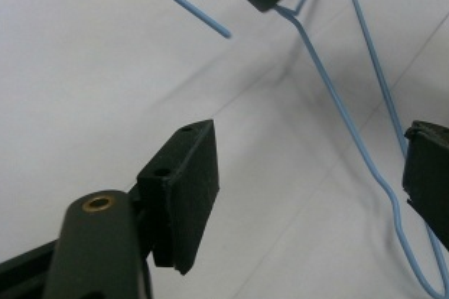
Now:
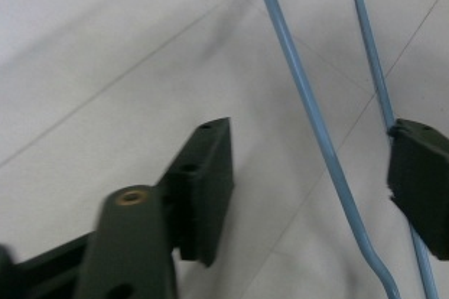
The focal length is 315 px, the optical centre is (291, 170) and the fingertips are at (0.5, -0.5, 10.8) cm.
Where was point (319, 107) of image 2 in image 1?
[343, 109]
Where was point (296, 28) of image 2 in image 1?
[323, 58]
